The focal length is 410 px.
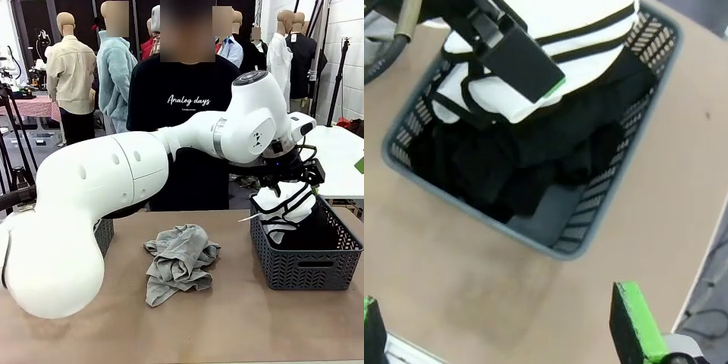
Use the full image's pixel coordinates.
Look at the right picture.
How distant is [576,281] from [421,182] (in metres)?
0.235

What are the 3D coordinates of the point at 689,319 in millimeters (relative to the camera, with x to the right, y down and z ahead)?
(547, 511, 1411)

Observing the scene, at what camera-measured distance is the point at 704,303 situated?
142.9 centimetres

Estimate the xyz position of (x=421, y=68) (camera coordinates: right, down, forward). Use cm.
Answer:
(-16.5, -15.3, 51.5)

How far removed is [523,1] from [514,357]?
1.315 ft

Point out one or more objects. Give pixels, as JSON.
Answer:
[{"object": "dark grey basket", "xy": [469, 202]}]

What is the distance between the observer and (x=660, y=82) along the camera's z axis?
0.421 m

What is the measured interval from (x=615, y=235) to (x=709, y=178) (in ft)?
0.535

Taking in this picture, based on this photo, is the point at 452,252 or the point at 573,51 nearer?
the point at 573,51

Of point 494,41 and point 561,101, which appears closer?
point 494,41

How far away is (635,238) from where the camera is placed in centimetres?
51.5

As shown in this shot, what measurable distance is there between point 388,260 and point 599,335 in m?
0.280

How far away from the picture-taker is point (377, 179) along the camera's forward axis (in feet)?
1.587

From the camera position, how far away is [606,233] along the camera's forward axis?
51.2 cm

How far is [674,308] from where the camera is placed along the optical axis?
506 millimetres

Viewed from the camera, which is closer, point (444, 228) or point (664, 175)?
point (444, 228)

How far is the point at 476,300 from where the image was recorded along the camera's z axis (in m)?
0.476

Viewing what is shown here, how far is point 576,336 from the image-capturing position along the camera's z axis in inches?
19.07
